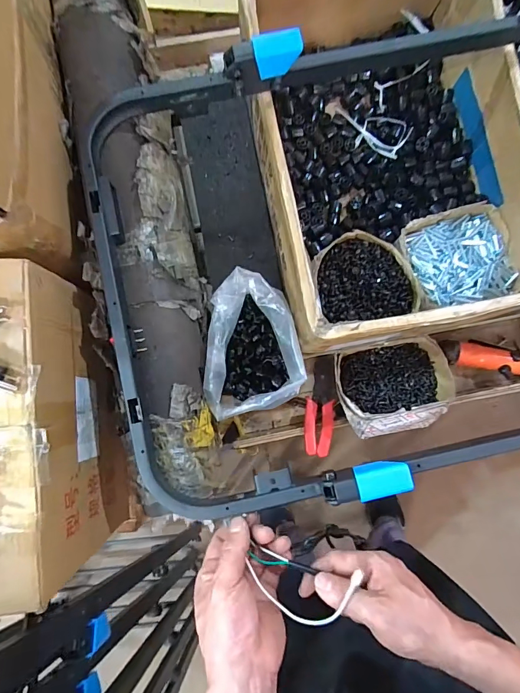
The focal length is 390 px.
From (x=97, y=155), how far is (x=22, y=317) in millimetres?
215

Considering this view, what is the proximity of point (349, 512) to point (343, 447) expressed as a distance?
0.209 m

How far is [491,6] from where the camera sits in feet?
1.776

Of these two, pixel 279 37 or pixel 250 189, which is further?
pixel 250 189

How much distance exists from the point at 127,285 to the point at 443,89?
620 mm

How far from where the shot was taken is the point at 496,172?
592 millimetres

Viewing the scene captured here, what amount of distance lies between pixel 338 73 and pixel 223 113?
209mm

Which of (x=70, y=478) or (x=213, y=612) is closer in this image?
(x=213, y=612)

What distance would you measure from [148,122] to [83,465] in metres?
0.431

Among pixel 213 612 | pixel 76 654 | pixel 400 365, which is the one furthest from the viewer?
pixel 400 365

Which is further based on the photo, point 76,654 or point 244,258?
point 244,258

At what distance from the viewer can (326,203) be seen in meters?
0.657

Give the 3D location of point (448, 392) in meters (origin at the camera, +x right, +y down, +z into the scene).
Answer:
(0.288, 0.071, 0.594)

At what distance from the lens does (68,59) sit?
0.497 m

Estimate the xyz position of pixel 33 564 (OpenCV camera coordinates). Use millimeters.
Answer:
(-210, 202, 360)

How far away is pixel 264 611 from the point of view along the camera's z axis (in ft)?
1.230

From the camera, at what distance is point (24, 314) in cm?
38.7

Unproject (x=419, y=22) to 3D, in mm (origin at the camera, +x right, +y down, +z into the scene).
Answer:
(267, -543, 651)

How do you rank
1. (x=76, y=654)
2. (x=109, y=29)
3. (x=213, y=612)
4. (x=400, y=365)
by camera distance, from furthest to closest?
(x=400, y=365), (x=109, y=29), (x=76, y=654), (x=213, y=612)

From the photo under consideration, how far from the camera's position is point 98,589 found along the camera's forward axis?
1.577 ft

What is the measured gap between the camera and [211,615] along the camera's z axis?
35.0 centimetres

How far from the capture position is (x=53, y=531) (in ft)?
1.268

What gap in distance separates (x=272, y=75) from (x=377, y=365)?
43.3 cm
